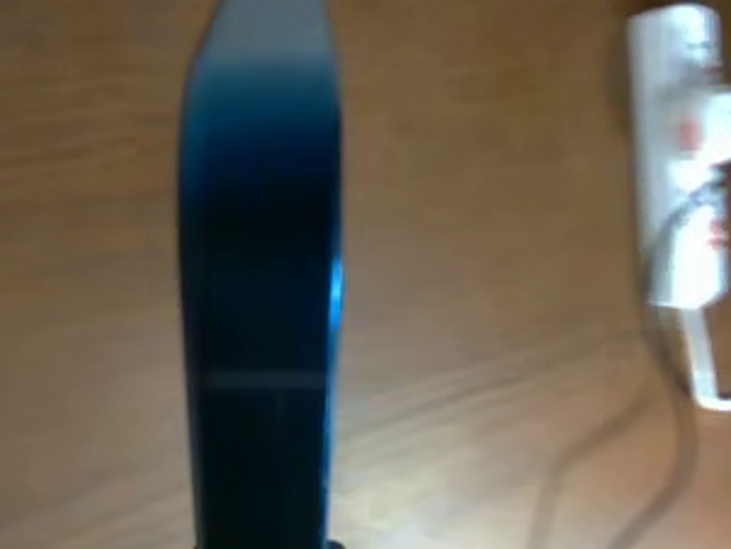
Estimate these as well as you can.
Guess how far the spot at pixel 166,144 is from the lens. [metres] Maybe 0.343 m.
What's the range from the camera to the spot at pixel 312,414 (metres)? 0.054 m.
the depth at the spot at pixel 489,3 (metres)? Approximately 0.471 m.
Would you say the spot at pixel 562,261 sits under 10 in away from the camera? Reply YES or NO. NO.
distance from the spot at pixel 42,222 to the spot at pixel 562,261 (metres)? It comes to 0.335 m.
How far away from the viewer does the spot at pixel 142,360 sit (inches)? The depth is 13.3 in.
